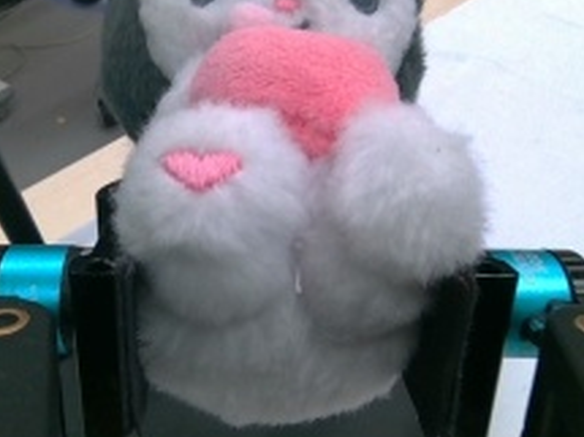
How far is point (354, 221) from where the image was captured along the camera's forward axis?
75 mm

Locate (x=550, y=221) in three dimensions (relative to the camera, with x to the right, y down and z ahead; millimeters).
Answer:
(127, 1, 315)

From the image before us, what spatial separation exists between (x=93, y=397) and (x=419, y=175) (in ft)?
0.174

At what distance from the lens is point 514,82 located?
38.6cm

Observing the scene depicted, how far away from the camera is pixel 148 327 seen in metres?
0.081

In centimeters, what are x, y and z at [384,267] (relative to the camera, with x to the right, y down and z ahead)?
(1.1, 0.6, 7.6)

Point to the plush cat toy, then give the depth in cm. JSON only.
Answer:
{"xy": [286, 166], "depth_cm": 7.8}

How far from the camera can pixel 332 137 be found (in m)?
0.081

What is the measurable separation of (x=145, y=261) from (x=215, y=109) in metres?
0.023

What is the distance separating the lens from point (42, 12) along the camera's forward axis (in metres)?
1.705

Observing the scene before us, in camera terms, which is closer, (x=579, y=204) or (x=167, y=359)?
(x=167, y=359)

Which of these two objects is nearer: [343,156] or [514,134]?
[343,156]

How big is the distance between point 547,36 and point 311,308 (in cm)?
40.0

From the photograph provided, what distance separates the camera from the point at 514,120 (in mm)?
364

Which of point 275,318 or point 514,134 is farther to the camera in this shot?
point 514,134

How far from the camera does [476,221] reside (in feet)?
0.267

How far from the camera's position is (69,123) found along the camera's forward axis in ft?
4.467

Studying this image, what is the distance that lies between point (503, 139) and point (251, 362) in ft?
1.010
